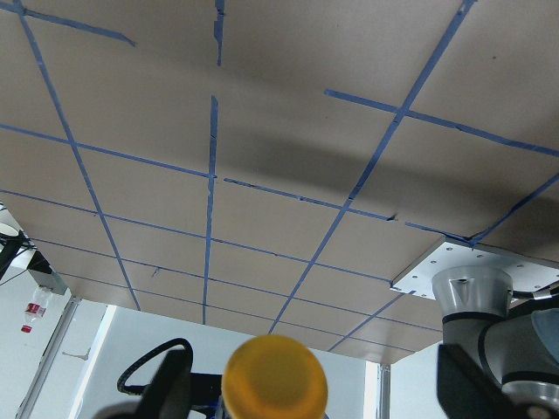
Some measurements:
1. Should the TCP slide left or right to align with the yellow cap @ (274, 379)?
Left for the yellow cap @ (274, 379).
